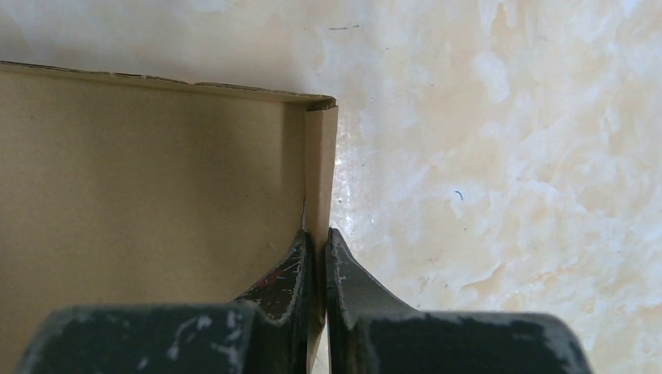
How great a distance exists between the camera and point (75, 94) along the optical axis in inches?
4.69

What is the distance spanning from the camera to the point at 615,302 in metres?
0.224

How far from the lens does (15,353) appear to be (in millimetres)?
136

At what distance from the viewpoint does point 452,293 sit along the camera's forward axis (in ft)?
0.615

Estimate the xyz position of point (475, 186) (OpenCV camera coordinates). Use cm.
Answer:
(7.1, 0.0, 17.4)

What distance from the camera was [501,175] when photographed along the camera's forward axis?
17.6cm

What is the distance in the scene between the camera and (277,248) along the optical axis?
153 mm

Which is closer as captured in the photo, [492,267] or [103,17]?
[103,17]

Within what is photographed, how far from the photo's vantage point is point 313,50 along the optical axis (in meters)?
0.138

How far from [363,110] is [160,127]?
0.080 metres

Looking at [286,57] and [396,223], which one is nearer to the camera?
[286,57]

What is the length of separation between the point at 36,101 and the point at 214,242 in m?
0.078

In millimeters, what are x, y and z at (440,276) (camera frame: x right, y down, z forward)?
(57, 47, 182)

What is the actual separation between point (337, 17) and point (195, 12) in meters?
0.053

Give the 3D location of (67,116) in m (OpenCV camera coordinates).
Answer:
(-0.091, -0.024, 0.120)

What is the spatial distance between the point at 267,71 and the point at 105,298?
111mm

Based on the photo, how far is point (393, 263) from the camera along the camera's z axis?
0.173m

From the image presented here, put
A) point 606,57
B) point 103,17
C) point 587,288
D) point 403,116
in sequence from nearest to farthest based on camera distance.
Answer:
1. point 103,17
2. point 403,116
3. point 606,57
4. point 587,288

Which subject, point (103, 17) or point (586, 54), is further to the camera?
point (586, 54)

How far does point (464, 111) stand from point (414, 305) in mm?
100

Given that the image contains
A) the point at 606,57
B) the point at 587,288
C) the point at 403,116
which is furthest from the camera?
the point at 587,288

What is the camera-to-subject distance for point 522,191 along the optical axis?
0.598 feet

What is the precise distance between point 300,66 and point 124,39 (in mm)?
63
